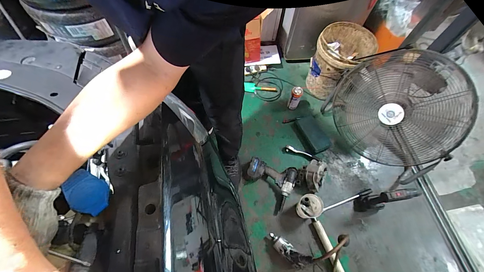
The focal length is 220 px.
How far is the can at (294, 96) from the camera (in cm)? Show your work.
Edge pixels: (299, 86), (292, 109)
Physical size ≈ 14.6 cm
Size in pixels = √((299 - 292)² + (109 - 86)²) = 24 px
Distance from the camera = focal length · physical size / size in pixels = 220 · 14.6 / 24 = 133.8 cm
